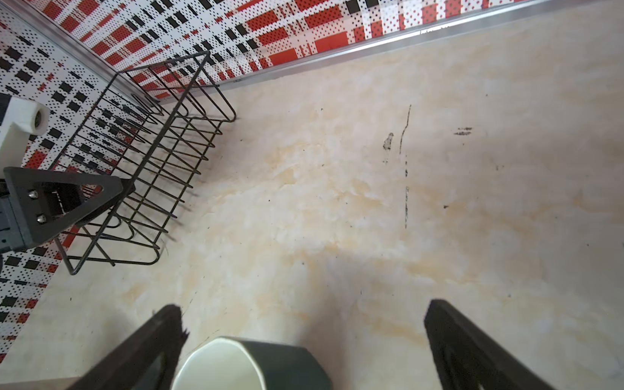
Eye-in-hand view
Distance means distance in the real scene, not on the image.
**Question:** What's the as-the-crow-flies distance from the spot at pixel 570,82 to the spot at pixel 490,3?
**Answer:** 0.167 m

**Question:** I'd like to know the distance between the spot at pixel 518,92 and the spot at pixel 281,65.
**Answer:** 0.408 m

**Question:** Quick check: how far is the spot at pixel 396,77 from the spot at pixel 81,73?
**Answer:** 0.813 m

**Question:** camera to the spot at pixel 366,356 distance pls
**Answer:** 0.230 m

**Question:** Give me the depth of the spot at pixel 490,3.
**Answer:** 0.329 m

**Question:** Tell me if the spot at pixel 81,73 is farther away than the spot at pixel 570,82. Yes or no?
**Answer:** yes

